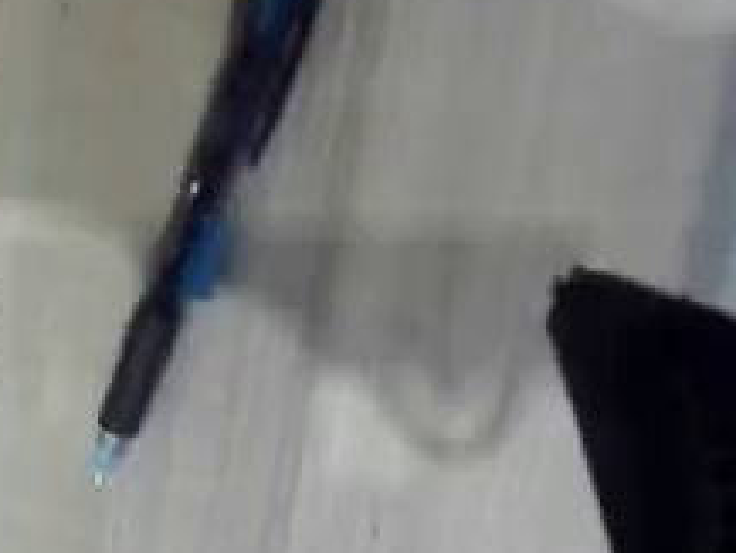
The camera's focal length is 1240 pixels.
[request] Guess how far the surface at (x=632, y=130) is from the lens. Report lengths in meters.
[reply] The depth is 0.285 m.
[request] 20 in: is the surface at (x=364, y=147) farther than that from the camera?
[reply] No
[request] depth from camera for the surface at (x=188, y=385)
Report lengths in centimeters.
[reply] Roughly 30.5 cm.
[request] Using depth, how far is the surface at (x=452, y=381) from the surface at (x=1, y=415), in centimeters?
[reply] It's about 11.3 cm.
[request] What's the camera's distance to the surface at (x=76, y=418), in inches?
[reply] About 12.2 in from the camera.
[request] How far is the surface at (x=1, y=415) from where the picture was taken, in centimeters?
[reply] It's about 30.9 cm away.
